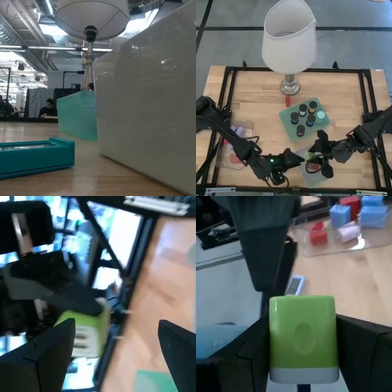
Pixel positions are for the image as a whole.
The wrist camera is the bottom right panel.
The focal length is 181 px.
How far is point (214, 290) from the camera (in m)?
1.76
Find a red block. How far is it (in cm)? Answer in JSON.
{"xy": [317, 233], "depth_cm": 47.9}
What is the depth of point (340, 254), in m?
0.46
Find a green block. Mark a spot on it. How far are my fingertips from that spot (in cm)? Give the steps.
Where the fingertips would meet: at (302, 322), depth ≈ 10.9 cm
Green block: at (303, 337), depth ≈ 8.0 cm
Ahead = object depth - fingertip depth = 8.0 - 10.9 = -2.9 cm
Right of the fingertips ≈ -0.2 cm
Down from the fingertips ≈ 0.2 cm
Distance = √(ahead² + right² + down²) = √((-2.9)² + (-0.2)² + 0.2²) = 2.9 cm
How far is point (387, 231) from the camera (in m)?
0.45
